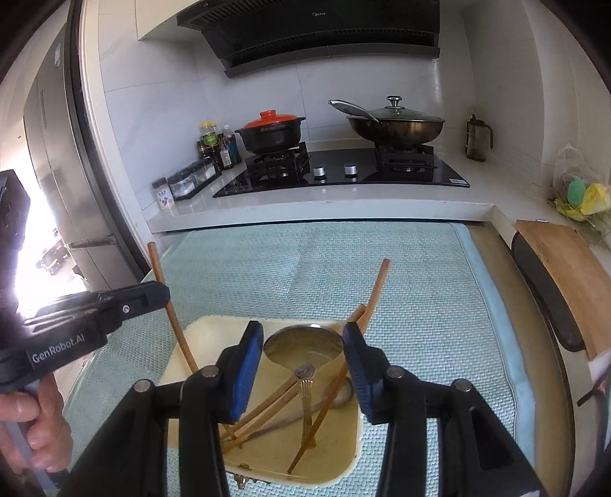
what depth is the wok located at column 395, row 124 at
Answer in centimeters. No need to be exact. 50 cm.
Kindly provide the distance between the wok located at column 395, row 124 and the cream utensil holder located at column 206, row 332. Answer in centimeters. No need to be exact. 62 cm.
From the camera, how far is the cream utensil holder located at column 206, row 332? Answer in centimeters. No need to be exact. 20 cm.
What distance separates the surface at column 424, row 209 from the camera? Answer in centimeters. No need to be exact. 46 cm.
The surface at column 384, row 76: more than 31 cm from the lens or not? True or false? True.
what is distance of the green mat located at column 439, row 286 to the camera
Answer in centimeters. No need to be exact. 34 cm.
